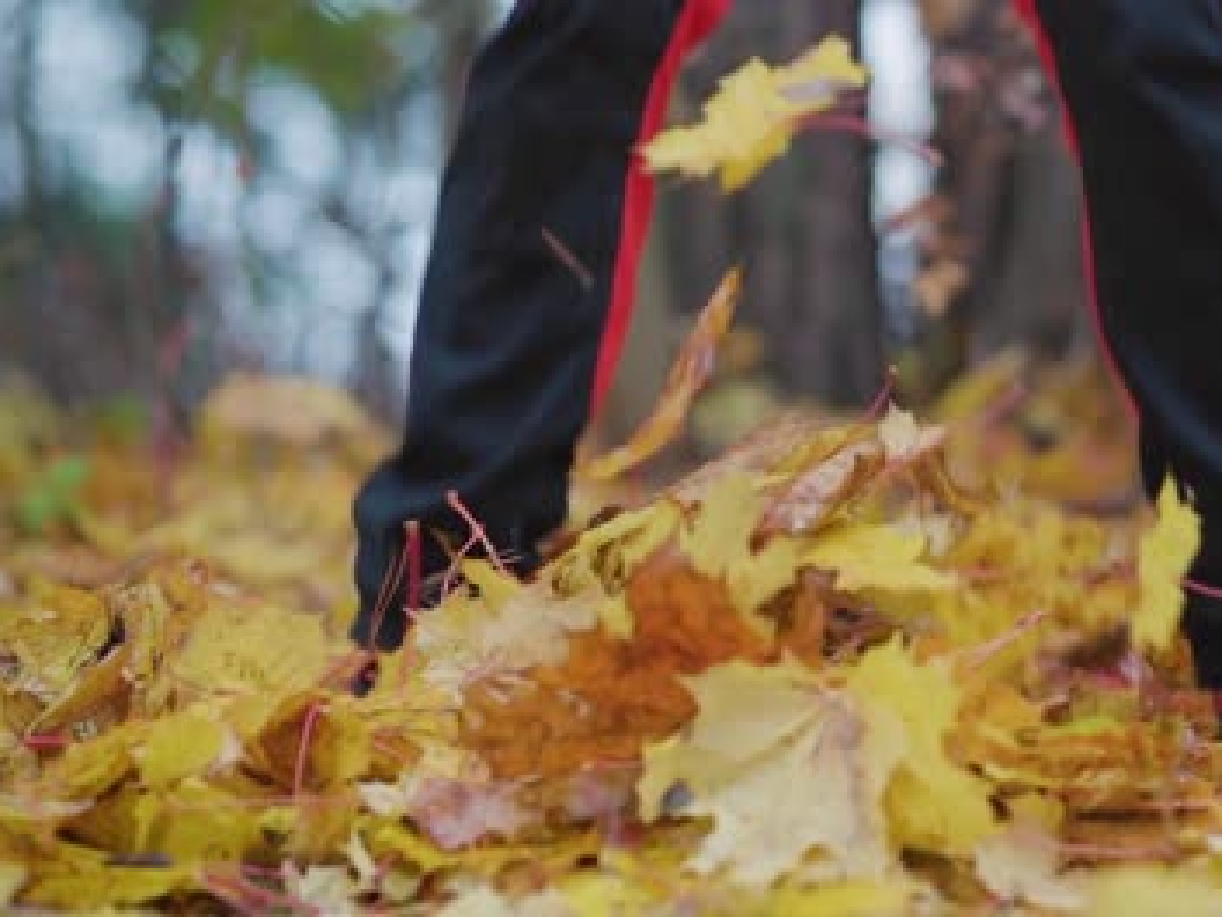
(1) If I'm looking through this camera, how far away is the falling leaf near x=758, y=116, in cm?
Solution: 210.8 cm
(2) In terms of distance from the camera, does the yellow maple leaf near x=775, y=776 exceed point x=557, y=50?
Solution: No
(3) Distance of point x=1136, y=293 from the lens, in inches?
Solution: 78.6 in
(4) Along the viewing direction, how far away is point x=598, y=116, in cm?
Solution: 210.2 cm
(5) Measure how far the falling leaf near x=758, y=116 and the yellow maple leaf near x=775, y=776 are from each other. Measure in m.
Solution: 0.625 m
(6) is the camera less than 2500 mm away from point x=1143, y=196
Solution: Yes
